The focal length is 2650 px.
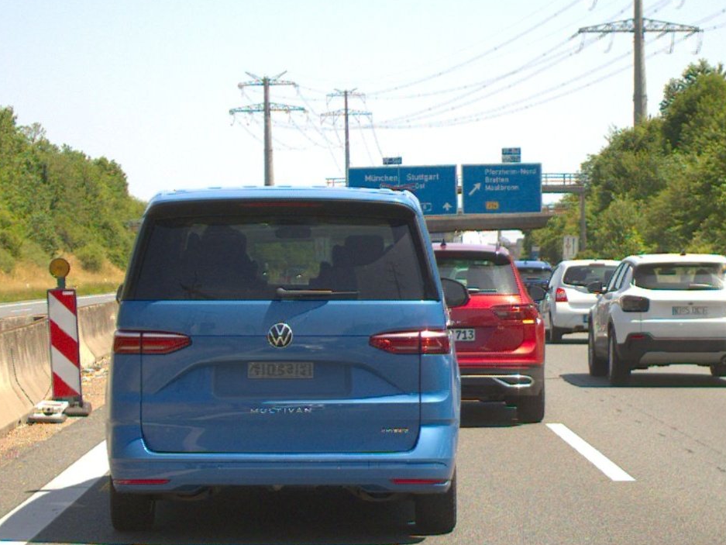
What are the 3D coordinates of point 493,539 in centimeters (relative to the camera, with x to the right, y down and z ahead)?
(69, 142, 1415)

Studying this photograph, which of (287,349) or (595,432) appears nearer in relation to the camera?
(287,349)

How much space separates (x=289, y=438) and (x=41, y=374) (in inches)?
479

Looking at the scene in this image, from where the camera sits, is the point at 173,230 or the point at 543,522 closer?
the point at 173,230

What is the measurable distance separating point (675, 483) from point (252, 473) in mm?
4945

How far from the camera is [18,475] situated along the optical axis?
59.8ft

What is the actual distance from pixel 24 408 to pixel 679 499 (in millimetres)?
8033

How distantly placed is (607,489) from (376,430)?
383 centimetres

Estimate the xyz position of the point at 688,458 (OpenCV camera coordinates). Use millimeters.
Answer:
(2430, 1379, 19825)

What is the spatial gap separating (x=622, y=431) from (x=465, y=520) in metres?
9.11

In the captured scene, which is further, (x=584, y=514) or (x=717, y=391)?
(x=717, y=391)

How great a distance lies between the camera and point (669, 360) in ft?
99.3

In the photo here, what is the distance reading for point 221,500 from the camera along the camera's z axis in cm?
1428

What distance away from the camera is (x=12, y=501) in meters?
16.3

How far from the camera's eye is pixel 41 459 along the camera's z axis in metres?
19.7

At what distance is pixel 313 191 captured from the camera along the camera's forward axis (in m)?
14.2

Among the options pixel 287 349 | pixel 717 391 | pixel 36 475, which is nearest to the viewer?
pixel 287 349

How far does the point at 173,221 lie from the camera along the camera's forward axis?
1394 centimetres

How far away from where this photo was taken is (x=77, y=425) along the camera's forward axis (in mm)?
23393

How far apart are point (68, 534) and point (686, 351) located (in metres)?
16.8

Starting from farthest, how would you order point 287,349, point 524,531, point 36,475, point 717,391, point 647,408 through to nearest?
point 717,391 > point 647,408 > point 36,475 > point 524,531 > point 287,349

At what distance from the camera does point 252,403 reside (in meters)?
13.6

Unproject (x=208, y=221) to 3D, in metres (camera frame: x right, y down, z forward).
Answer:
(-0.81, -0.27, 13.91)
